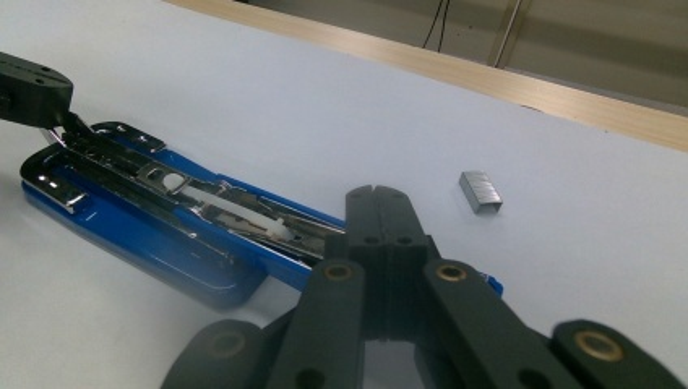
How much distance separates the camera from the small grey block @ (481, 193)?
approximately 17.8 centimeters
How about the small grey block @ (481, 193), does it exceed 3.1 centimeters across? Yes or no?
no
